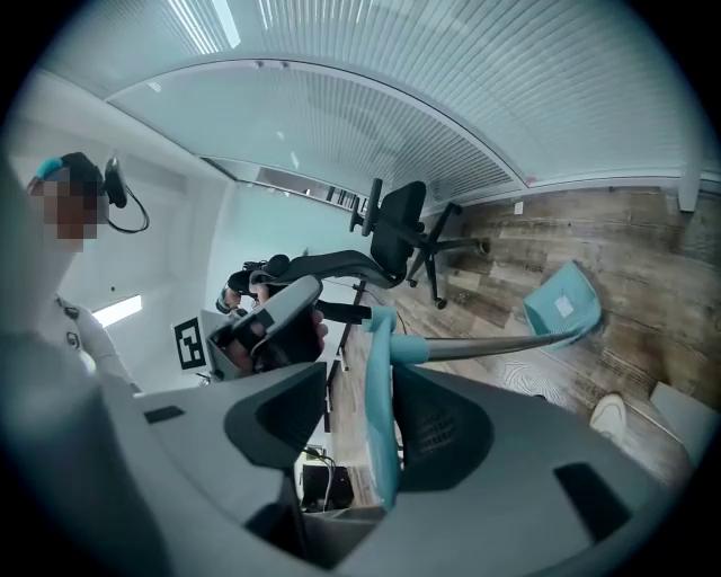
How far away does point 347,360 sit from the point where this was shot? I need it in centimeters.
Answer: 242.0cm
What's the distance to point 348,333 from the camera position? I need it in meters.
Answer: 2.709m
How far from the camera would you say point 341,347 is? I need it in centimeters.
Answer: 273.2cm
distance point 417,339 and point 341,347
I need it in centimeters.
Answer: 284.0cm
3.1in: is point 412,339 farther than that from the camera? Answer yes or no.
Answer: Yes
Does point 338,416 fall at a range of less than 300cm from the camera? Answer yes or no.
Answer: Yes
